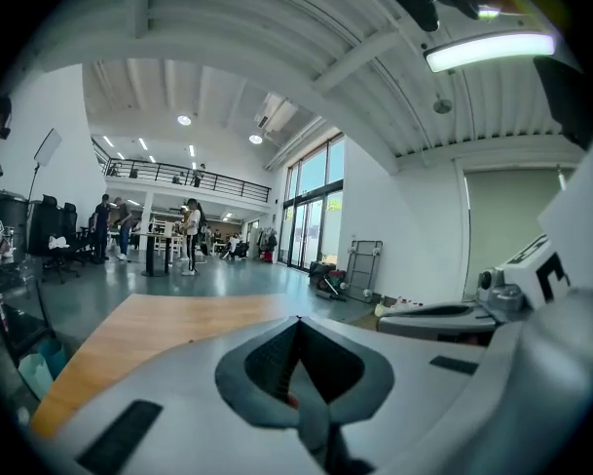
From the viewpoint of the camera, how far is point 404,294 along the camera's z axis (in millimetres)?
1953

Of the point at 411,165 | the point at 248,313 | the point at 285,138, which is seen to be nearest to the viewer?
the point at 248,313

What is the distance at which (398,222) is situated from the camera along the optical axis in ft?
7.408

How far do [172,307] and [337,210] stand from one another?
394.8cm

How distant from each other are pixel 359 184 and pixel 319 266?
6.842ft

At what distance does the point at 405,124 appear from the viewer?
144.8 cm

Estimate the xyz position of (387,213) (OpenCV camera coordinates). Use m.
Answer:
(1.684, -0.465, 2.463)

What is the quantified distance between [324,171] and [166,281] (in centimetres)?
496.1

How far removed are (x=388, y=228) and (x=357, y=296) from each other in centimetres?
137.0

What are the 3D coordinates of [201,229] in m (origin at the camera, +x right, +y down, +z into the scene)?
(-1.842, -0.162, 2.549)

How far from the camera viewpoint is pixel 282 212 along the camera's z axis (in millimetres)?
6205

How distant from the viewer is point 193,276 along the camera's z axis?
2.675 metres

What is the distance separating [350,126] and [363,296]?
2710mm

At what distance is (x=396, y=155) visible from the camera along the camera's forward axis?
2.139 meters

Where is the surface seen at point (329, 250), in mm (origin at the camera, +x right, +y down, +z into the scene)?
(904, 345, 3927)

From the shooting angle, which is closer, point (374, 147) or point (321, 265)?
point (374, 147)

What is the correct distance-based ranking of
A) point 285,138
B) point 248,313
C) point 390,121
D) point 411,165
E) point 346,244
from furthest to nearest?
point 285,138, point 346,244, point 411,165, point 390,121, point 248,313

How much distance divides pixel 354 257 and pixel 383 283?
0.748 metres

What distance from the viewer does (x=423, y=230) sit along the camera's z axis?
1.909 m

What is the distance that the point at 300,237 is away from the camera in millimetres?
5134

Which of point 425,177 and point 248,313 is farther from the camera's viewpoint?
point 425,177

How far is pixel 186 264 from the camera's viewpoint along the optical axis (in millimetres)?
3480

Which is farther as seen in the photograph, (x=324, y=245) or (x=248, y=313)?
(x=324, y=245)
